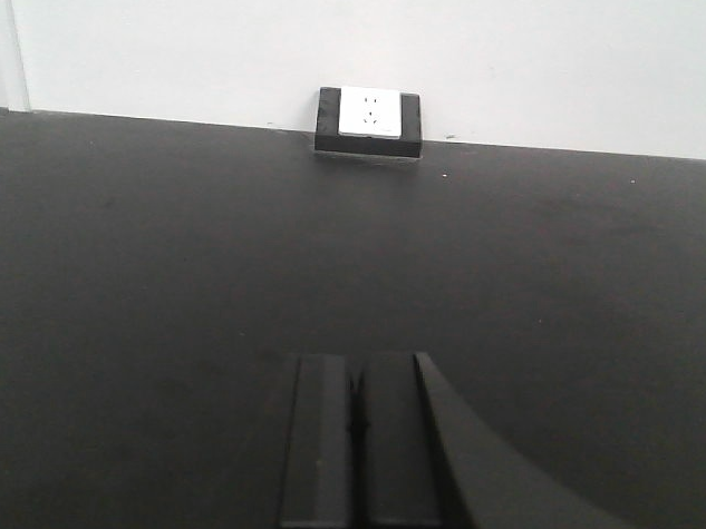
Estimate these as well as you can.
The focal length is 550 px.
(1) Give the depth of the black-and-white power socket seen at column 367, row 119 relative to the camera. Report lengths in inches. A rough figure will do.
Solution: around 29 in
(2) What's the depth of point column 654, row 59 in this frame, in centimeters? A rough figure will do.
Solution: around 77 cm
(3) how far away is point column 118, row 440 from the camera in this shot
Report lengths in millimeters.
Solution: around 301 mm
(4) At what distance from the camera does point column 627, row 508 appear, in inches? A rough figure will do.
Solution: around 11 in
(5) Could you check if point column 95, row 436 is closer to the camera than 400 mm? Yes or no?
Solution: yes
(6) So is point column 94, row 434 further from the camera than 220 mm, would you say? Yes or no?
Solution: yes
